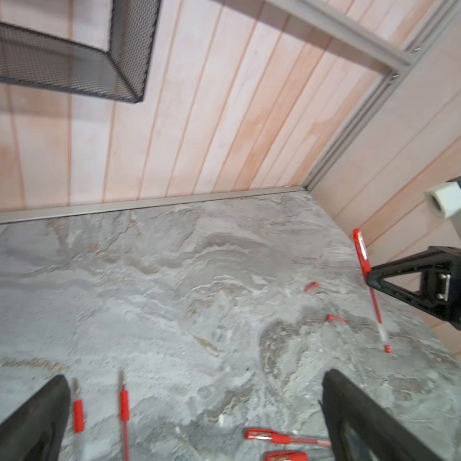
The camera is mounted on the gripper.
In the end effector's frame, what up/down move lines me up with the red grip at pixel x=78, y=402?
The gripper's vertical error to the red grip at pixel x=78, y=402, expressed in its own frame, is 20.3 cm down.
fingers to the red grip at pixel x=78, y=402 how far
The red grip at pixel x=78, y=402 sits 27.1 cm from the gripper's fingertips.
